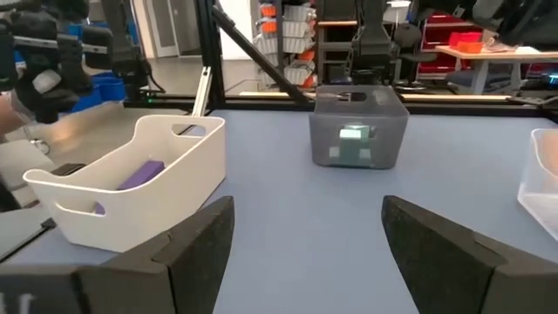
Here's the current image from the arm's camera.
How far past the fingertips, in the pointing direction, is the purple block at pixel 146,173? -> around 26.5 cm
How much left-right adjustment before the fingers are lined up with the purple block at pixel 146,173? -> left by 20.1 cm
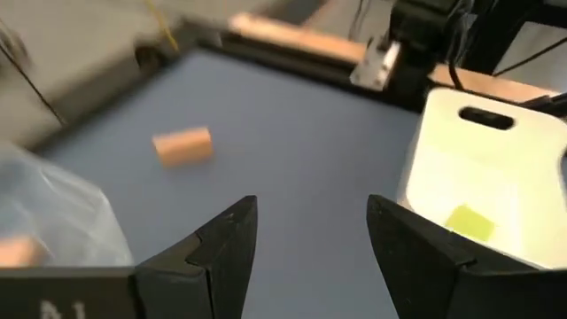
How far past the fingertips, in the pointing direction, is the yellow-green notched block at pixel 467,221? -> around 9.5 cm
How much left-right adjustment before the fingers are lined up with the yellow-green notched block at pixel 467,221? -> right by 13.0 cm
